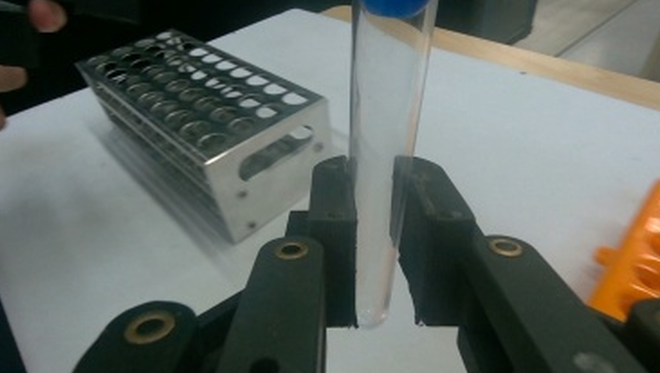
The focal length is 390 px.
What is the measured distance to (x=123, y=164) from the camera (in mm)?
375

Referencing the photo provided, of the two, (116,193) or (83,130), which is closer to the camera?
(116,193)

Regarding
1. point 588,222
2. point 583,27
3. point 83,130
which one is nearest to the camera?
point 588,222

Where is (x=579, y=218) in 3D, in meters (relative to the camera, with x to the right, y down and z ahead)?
(0.177, 0.023, 0.269)

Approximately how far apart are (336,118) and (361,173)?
32.4 cm

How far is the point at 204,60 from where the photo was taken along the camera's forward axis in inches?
14.04

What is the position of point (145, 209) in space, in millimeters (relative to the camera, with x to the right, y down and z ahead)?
(-150, 19, 325)

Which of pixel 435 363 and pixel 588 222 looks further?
pixel 588 222

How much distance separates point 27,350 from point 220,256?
123 mm

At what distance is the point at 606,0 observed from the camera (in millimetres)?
2431

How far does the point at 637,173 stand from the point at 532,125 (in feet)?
0.31

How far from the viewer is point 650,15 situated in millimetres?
2198

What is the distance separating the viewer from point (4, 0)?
8.88 inches

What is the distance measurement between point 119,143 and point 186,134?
0.587 ft

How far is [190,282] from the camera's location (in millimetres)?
266

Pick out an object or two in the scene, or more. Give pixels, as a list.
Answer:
- clear tube [383,150]

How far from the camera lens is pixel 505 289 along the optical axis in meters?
0.06

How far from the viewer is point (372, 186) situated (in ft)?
0.27
